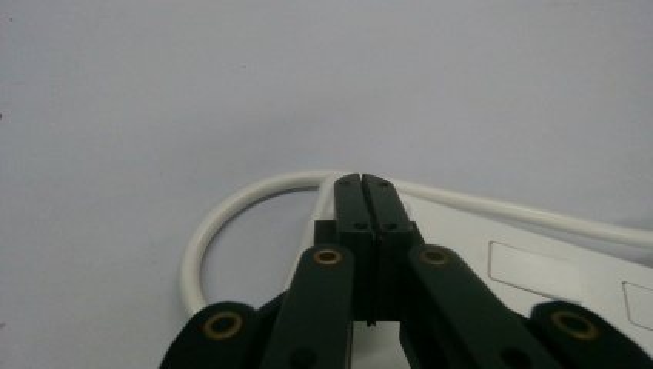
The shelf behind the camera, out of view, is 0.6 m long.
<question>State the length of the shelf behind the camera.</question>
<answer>0.6 m</answer>
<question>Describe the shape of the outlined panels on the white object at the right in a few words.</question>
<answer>Rectangular with rounded corners</answer>
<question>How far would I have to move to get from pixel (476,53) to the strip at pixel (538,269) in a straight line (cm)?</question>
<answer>Approx. 15.1 centimetres</answer>
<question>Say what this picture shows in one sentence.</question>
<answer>The picture shows a closed black gripper over a white object and a looping white cable on a pale surface.</answer>
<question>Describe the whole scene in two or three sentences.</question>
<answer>A black gripper with its two fingers closed together reaches in from the bottom of the view. Behind and beneath it, a white object with rectangular outlines on its top lies on a plain, pale grey surface. A thick white cable loops around on the left and runs off to the right.</answer>
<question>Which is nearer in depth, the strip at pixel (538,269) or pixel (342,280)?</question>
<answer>Pixel (342,280)</answer>
